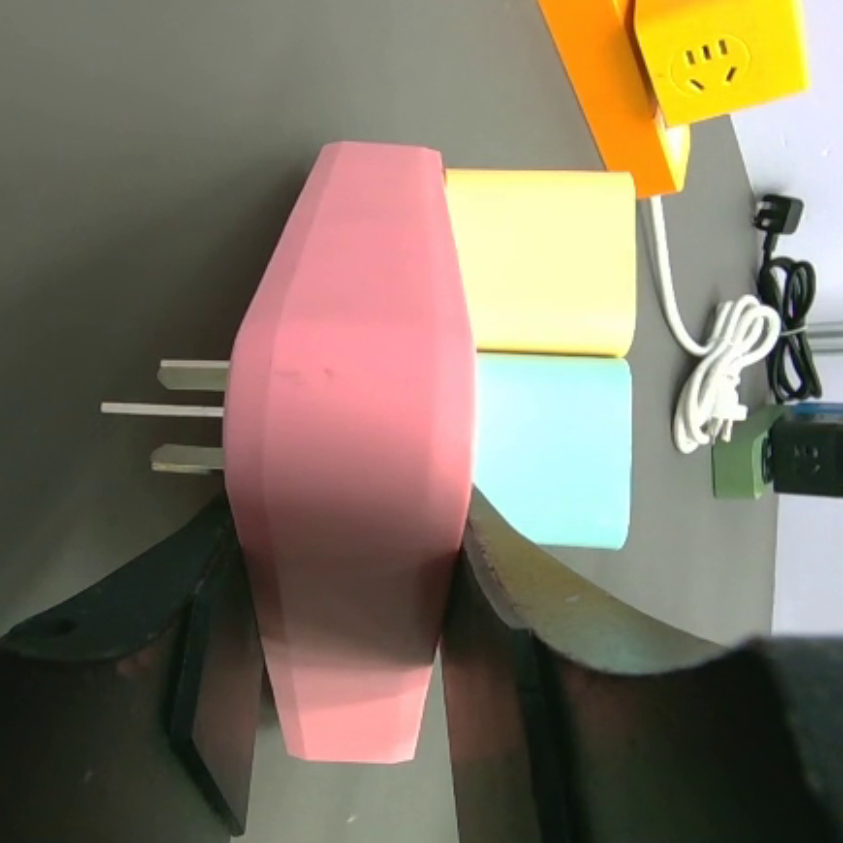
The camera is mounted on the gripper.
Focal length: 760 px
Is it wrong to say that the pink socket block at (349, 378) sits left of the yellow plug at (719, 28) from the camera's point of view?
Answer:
No
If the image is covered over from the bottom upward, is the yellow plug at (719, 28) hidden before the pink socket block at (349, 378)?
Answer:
No
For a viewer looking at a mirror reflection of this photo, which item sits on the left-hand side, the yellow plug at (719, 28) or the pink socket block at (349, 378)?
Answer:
The yellow plug
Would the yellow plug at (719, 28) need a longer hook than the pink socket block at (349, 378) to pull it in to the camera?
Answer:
Yes
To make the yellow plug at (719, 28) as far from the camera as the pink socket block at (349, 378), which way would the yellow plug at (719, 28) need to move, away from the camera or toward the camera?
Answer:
Toward the camera
